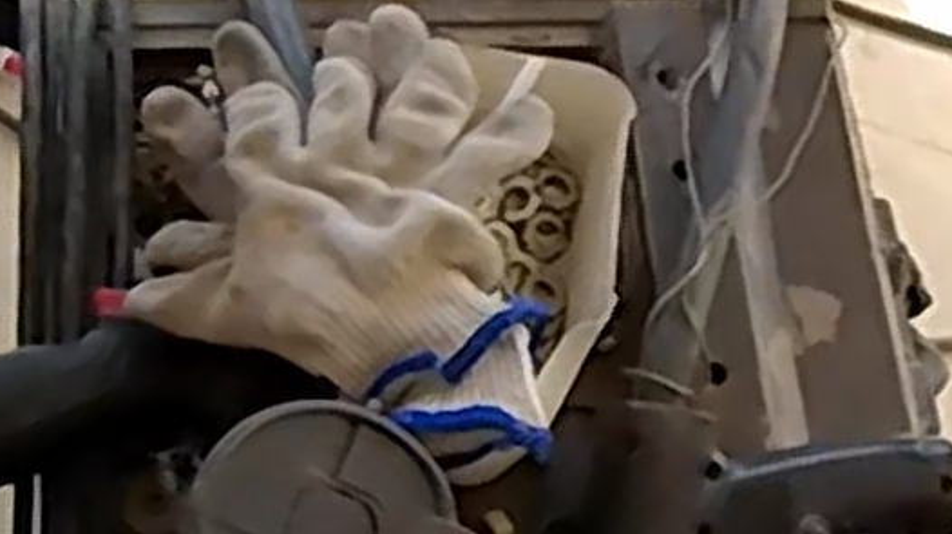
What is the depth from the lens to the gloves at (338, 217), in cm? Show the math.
Edge pixels: (455, 42), (455, 482)
True size across the view ~ 17.5 cm
Size in the image = 482 - 42 = 440 px
Focal length ~ 1440 px
Depth = focal length * true size / size in the image = 1440 * 17.5 / 440 = 57.3 cm
